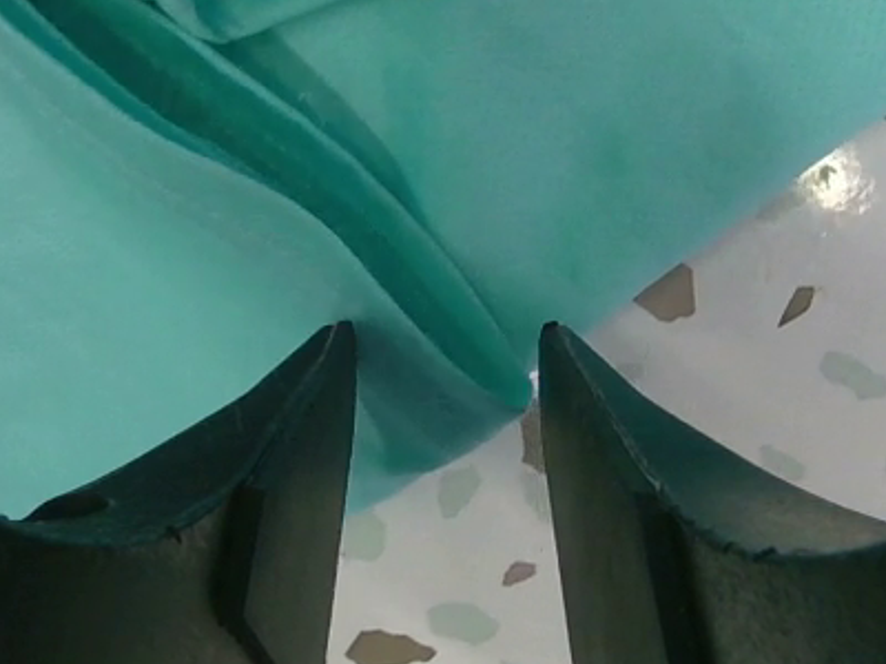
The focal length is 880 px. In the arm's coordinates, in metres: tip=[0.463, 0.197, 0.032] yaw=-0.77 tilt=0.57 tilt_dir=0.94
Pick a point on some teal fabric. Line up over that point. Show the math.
Teal fabric: at (406, 18)
Spot straight below the gripper: (449, 322)
Offset right in the picture ~ -0.007 m
Offset up in the picture ~ 0.053 m
Picture right, in the arm's axes = (cos(yaw), sin(yaw)) = (cos(-0.77), sin(-0.77)) = (0.718, -0.696)
Picture up, in the arm's axes = (-sin(yaw), cos(yaw)) = (0.696, 0.718)
Move = offset right * picture right + offset up * picture up = -0.007 * (0.718, -0.696) + 0.053 * (0.696, 0.718) = (0.032, 0.043) m
New position = tip + move = (0.463, 0.197) + (0.032, 0.043) = (0.495, 0.240) m
Distance to move = sqrt(0.032**2 + 0.043**2) = 0.054 m
Lined up already (within 0.02 m)? 0.054 >= 0.02, so no
